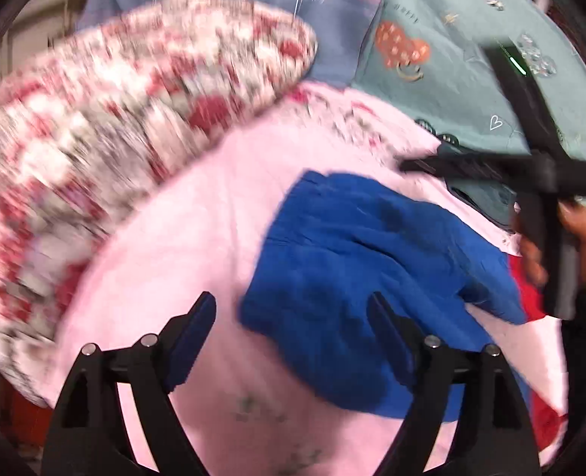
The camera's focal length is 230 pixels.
Between the spot at x=234, y=392 and the spot at x=361, y=223, the lens is nearest to the spot at x=234, y=392.
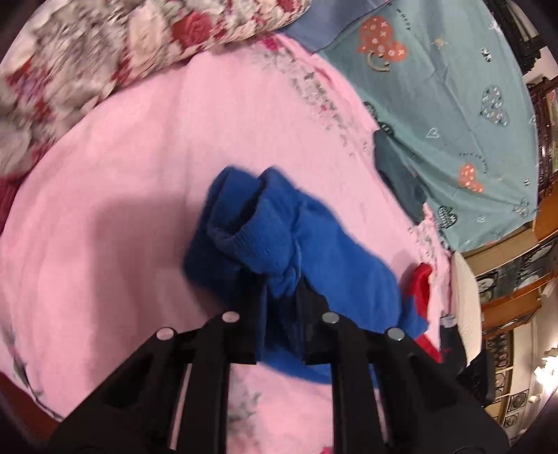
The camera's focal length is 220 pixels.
Between the spot at x=245, y=379 and the spot at x=421, y=197, the lens is nearest to the spot at x=245, y=379.
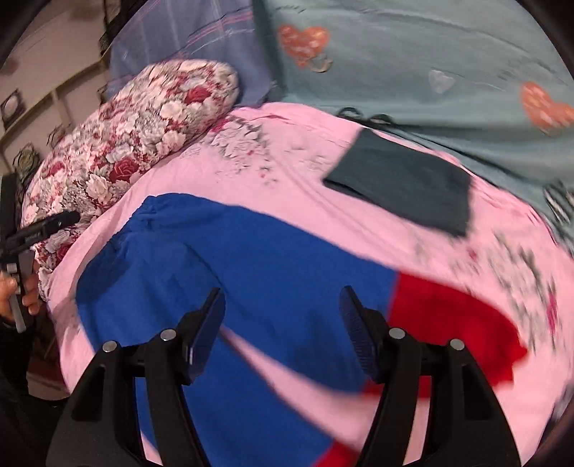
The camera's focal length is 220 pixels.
Between the spot at x=182, y=160 and the spot at x=398, y=137, the lens is nearest to the spot at x=398, y=137.
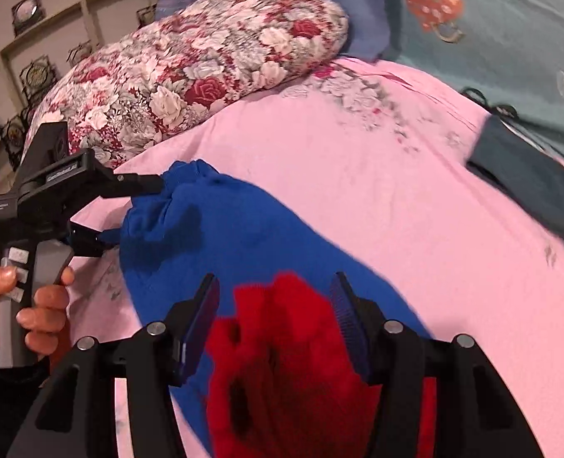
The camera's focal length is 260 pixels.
Between the spot at x=105, y=336 and the spot at x=96, y=142, the lens is nearest to the spot at x=105, y=336.
